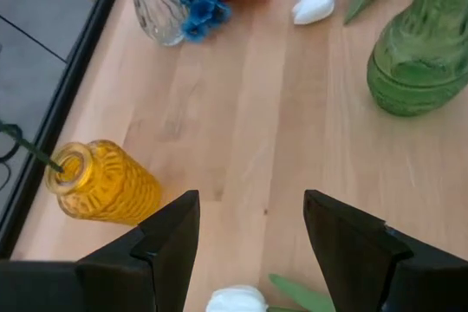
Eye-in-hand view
Would shifting the blue-flowered sprig to the right, in the camera's view, reduce its clearance from the green vase near 425,55? yes
If a tool sweeps the green vase near 425,55 leftward in the camera image, does the green vase near 425,55 get closer to the yellow vase near 106,189? yes
Pushing the yellow vase near 106,189 over toward the blue-flowered sprig: left or right, camera view? right
Does the green vase near 425,55 miss out on being the less distant of it and the blue-flowered sprig from the lens? no
